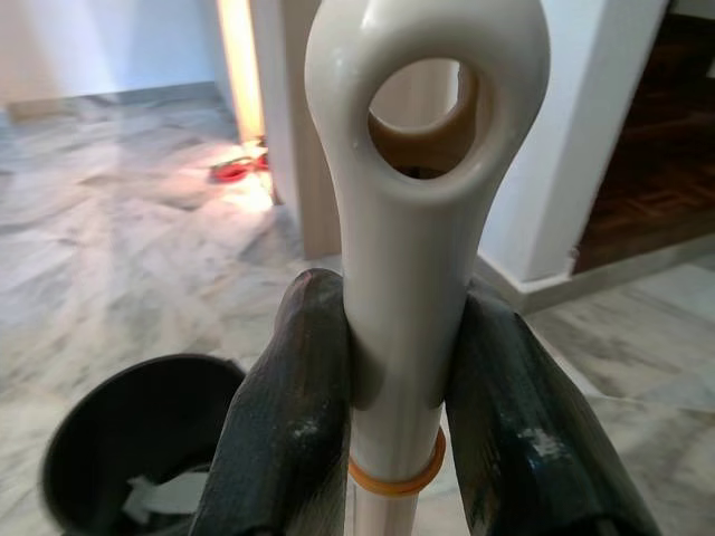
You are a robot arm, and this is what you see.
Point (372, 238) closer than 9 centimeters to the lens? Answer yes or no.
Yes
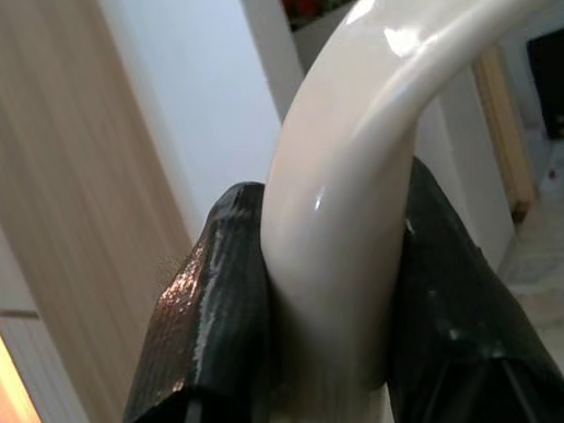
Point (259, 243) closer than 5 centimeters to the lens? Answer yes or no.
No
